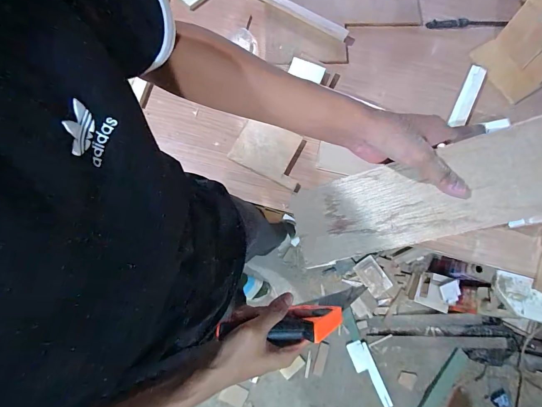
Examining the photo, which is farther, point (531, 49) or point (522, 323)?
point (522, 323)

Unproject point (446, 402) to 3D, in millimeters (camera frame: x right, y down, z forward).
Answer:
(709, 801, 1206)

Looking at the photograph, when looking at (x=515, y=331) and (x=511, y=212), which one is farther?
(x=515, y=331)

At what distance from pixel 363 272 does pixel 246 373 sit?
3.606ft

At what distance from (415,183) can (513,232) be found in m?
0.533

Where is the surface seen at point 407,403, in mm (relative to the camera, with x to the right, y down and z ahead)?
(555, 812, 1224)

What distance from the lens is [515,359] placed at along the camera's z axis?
3.995 feet

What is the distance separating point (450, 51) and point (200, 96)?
77.6 centimetres

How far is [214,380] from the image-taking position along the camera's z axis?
1.067ft

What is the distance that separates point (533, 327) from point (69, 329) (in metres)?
1.644

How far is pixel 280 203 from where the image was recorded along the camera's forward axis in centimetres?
73.0

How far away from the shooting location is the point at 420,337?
4.169 ft

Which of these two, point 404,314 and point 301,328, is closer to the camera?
point 301,328

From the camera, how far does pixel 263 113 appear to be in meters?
0.364

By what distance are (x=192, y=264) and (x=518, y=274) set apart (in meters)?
0.705

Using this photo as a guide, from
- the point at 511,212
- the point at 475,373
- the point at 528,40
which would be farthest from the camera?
the point at 475,373

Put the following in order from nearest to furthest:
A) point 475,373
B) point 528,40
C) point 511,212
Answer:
point 511,212 < point 528,40 < point 475,373

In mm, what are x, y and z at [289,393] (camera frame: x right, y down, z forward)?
(79, 787, 1281)

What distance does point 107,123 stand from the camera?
0.230m

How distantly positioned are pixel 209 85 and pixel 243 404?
1336mm

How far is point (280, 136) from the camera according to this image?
29.13 inches

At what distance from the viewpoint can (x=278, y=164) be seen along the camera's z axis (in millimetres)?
742

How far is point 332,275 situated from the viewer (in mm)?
1365
